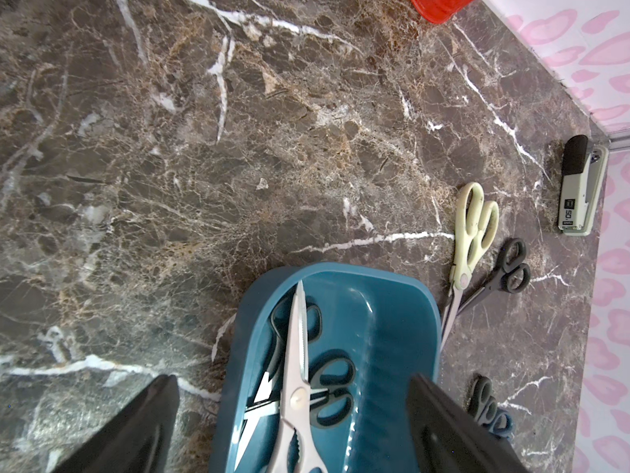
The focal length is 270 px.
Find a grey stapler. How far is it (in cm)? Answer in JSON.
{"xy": [584, 157], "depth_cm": 43.8}
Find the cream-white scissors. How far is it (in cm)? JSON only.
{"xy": [476, 216], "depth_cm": 33.0}
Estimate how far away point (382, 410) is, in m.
0.246
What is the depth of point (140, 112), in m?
0.174
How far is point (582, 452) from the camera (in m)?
0.587
